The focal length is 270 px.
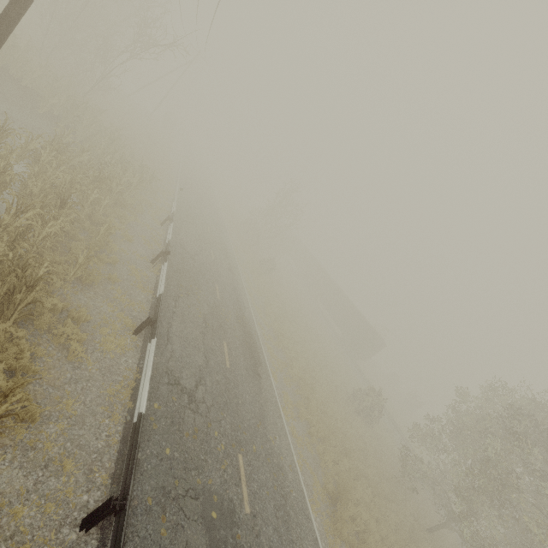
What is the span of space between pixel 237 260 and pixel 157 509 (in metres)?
21.2

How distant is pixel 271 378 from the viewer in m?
14.5

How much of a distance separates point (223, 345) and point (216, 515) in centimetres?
654

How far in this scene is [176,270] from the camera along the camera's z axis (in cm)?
1434

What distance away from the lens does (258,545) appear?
7.05 meters

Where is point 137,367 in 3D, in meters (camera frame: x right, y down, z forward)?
(-4.06, 2.79, 8.15)

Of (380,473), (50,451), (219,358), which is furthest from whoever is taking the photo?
(380,473)

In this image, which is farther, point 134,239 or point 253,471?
point 134,239

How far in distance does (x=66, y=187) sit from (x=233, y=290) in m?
11.2

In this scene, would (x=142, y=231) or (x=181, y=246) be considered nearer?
(x=142, y=231)

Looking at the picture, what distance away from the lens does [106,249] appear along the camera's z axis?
11.0 m

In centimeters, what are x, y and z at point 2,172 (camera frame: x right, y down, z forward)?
(-797, -297, 803)

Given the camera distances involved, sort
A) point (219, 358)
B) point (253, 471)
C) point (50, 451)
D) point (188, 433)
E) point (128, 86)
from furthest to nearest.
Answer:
point (128, 86) > point (219, 358) > point (253, 471) > point (188, 433) > point (50, 451)

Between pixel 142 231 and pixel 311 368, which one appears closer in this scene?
pixel 142 231

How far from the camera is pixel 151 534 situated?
213 inches

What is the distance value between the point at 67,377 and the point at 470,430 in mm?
18738

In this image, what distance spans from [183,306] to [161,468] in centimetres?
681

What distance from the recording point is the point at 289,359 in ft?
63.9
